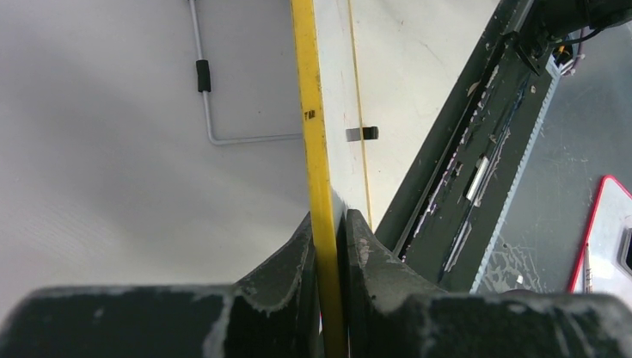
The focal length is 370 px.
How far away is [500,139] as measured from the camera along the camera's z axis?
0.506 m

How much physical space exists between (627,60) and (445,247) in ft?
2.164

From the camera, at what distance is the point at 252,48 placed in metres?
0.347

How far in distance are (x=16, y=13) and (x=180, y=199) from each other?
17.0 centimetres

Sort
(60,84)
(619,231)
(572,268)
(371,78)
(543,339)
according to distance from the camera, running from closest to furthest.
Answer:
(543,339)
(60,84)
(371,78)
(572,268)
(619,231)

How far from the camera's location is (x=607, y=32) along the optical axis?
691 millimetres

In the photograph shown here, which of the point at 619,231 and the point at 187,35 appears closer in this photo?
the point at 187,35

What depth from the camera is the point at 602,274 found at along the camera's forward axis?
599mm

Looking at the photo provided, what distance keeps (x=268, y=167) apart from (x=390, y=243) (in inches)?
6.53

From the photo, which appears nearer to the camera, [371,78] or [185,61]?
[185,61]

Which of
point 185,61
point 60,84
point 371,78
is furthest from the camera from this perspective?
point 371,78

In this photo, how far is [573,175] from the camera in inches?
23.26

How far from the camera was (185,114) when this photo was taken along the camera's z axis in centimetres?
31.5

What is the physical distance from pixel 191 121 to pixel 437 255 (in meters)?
0.307

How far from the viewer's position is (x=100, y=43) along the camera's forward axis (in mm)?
290

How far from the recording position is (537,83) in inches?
21.99

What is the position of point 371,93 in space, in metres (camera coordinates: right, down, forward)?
(0.061, -0.095, 0.407)

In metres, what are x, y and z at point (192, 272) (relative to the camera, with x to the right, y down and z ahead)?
(-0.100, 0.076, 0.310)

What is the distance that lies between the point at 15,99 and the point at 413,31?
39.3 centimetres

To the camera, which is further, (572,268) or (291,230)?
(572,268)

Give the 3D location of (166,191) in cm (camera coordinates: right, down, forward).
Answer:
(-12.0, 1.0, 30.5)

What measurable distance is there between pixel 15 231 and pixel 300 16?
0.266 m

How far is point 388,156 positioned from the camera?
413mm
